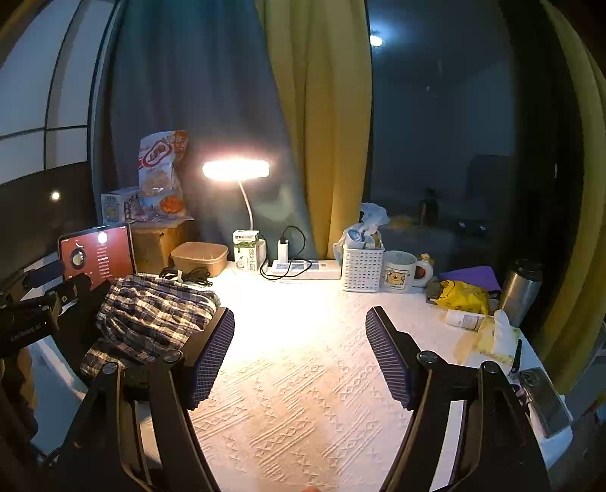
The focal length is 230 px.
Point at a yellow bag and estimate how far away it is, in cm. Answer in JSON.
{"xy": [461, 296], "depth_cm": 41.3}
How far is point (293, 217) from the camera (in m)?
0.60
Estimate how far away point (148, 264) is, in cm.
58.4
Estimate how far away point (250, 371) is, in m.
0.33
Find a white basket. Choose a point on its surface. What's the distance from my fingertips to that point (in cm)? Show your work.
Where the fingertips would meet: pixel (300, 312), depth ≈ 12.9 cm
White basket: pixel (360, 275), depth ≈ 54.2 cm
Forward = object depth - fingertip depth = 54.2 - 12.9 = 41.3 cm
Right of the fingertips ≈ 14.6 cm
Down from the fingertips ≈ 3.0 cm
Total distance = √(forward² + right² + down²) = √(41.3² + 14.6² + 3.0²) = 43.9 cm
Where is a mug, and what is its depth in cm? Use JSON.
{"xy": [400, 265], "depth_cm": 52.1}
